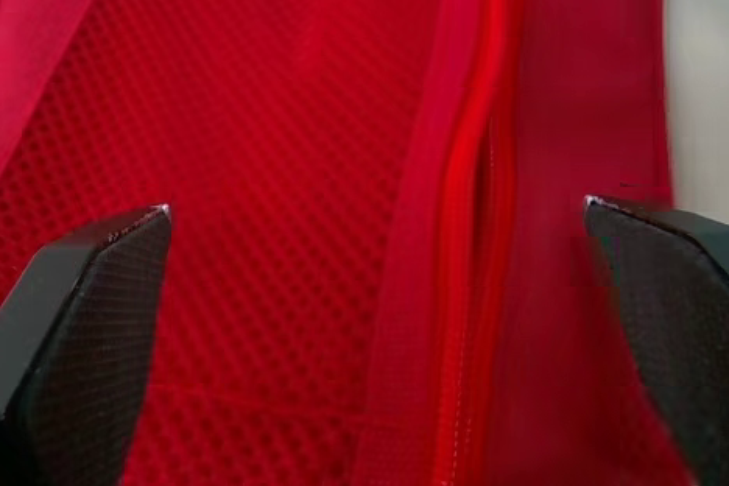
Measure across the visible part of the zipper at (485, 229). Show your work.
Physical span: about 1.4 cm
Opposite edges: (439, 226), (511, 232)
Apparent span = sqrt((511 - 439)^2 + (232 - 226)^2) = 72 px
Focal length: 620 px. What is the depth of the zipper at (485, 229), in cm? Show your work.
Distance from the camera = focal length * physical span / apparent span = 620 * 1.4 / 72 = 12.1 cm
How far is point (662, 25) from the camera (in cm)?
13.9
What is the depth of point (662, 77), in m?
0.132
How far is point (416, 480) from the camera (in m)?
0.092
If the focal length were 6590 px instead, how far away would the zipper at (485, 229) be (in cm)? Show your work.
Distance from the camera = focal length * physical span / apparent span = 6590 * 1.4 / 72 = 128.1 cm
